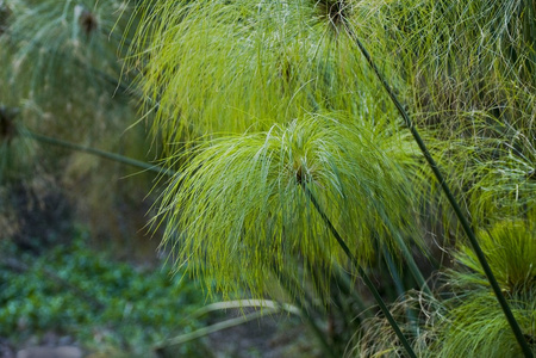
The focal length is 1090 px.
**Question:** Verify: the thin green stem at (97, 153) has smaller depth from the camera than the surface at (216, 68). (Y/N)
**Answer:** N.

**Question:** What is the direct line distance between the surface at (203, 62) and the thin green stem at (97, 153), in feet? Just the number.
**Answer:** 2.9

**Question:** Range to the feathery plant crown at (273, 203), in feet? Just the number.
**Answer:** 5.7

